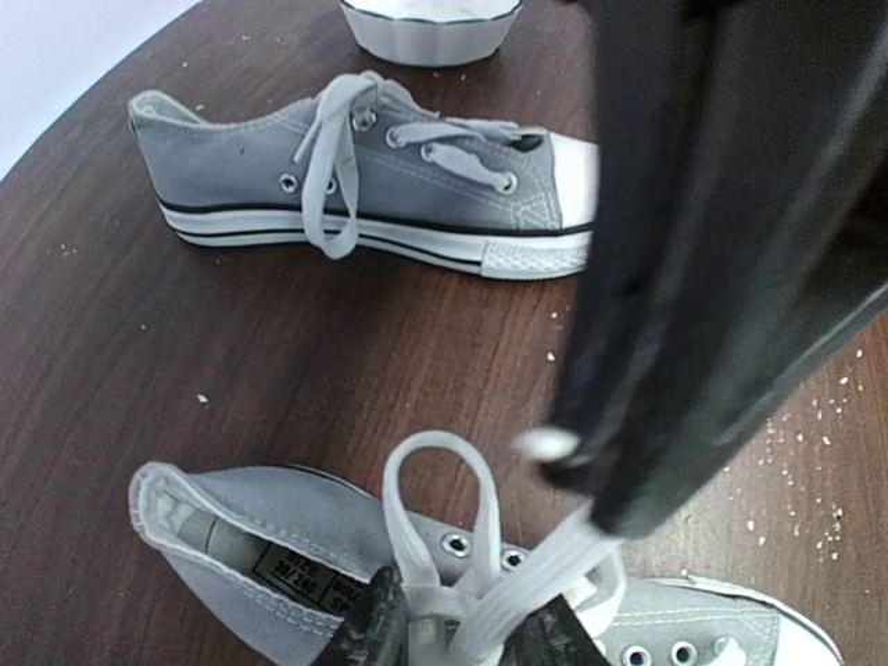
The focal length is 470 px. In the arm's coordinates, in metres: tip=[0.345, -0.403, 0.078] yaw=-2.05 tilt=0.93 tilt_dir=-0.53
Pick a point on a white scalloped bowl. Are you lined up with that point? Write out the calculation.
White scalloped bowl: at (433, 40)
Where the gripper would land if it went straight down: (460, 589)
Offset right in the image ≈ -0.017 m
Offset up in the image ≈ 0.320 m
Image right, in the arm's axes = (cos(yaw), sin(yaw)) = (cos(-2.05), sin(-2.05)) = (-0.461, -0.887)
Image up, in the arm's axes = (-sin(yaw), cos(yaw)) = (0.887, -0.461)
Move = offset right × image right + offset up × image up = -0.017 × (-0.461, -0.887) + 0.320 × (0.887, -0.461) = (0.292, -0.132) m
New position = tip + move = (0.345, -0.403) + (0.292, -0.132) = (0.637, -0.535) m
Length of the move = √(0.292² + (-0.132)²) = 0.320 m
Lined up (within 0.02 m)? 0.320 ≥ 0.02, so no
